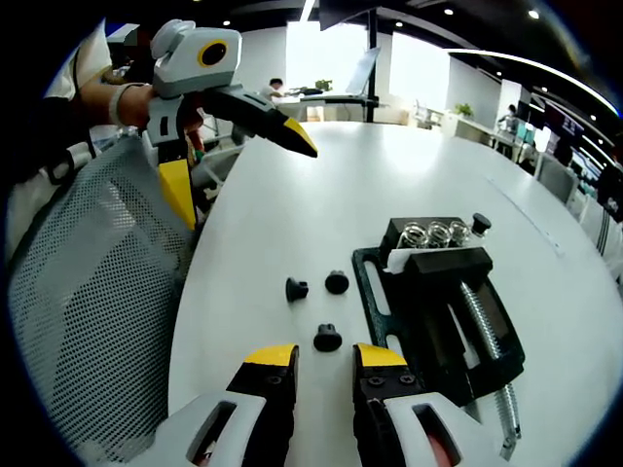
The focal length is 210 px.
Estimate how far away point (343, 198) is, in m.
0.26
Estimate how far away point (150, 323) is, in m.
0.14
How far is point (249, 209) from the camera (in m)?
0.25
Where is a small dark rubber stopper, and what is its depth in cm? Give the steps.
Pixel: (327, 341)
Edges: (314, 338), (341, 338)
Apparent size = 341 - 314 = 27 px
True size ≈ 1.7 cm
Distance from the camera = focal length · true size / apparent size = 210 · 1.7 / 27 = 13.2 cm
